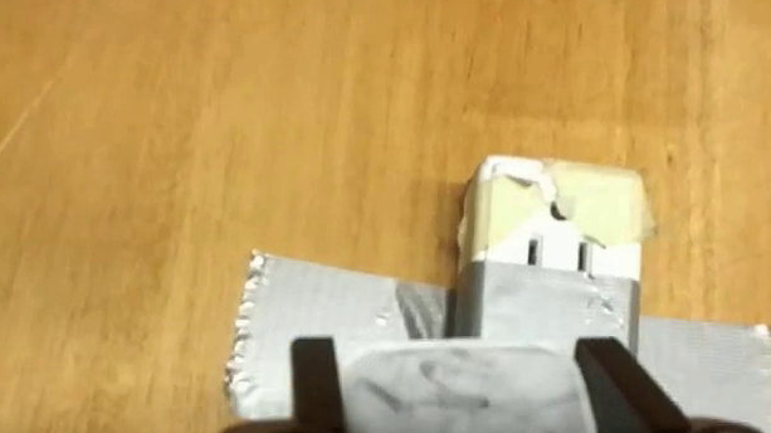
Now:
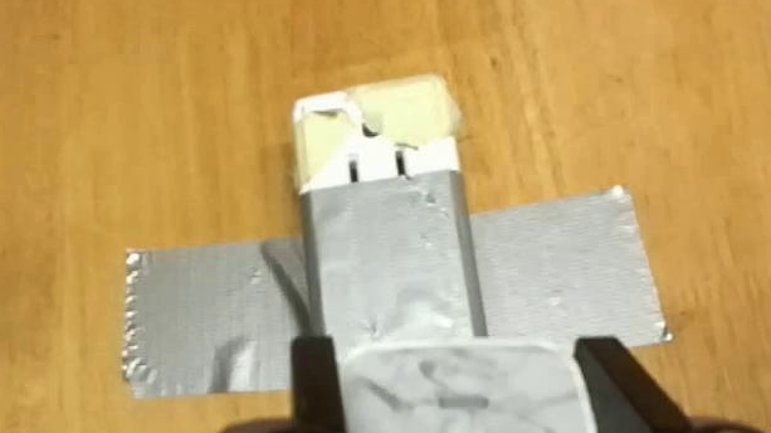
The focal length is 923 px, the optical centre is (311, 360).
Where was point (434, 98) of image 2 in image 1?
[631, 198]
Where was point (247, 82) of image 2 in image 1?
[412, 102]
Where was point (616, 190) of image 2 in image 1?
[761, 329]
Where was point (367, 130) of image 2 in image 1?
[557, 211]
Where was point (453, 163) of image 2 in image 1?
[635, 272]
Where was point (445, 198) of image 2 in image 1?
[623, 309]
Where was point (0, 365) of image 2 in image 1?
[89, 339]
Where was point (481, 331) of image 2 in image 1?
out of view
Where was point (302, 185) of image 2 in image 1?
[477, 250]
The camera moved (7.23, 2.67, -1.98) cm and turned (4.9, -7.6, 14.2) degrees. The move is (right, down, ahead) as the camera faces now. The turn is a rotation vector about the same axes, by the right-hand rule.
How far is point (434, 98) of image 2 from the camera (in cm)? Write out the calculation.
Match in image 1: (631, 198)
Lens distortion: small
Corrected for the turn = (631, 198) rotated by (-4.9, 7.6, -14.2) degrees = (725, 180)
Shift in x = 725 − 434 = 291 px
Pixels from centre = 725 − 311 = 414 px
Depth = (focal length × move right − pixels from centre × move ahead) ÷ shift = (923 × 7.23 − 414 × (-1.98)) ÷ 291 = (6673.29 − (-819.72)) ÷ 291 = 7493.01 ÷ 291 = 25.7 cm
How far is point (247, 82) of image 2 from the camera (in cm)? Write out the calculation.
Match in image 1: (412, 102)
Lens distortion: small
Corrected for the turn = (412, 102) rotated by (-4.9, 7.6, -14.2) degrees = (476, 149)
Shift in x = 476 − 247 = 229 px
Pixels from centre = 476 − 311 = 165 px
Depth = (focal length × move right − pixels from centre × move ahead) ÷ shift = (923 × 7.23 − 165 × (-1.98)) ÷ 229 = (6673.29 − (-326.7)) ÷ 229 = 6999.99 ÷ 229 = 30.6 cm
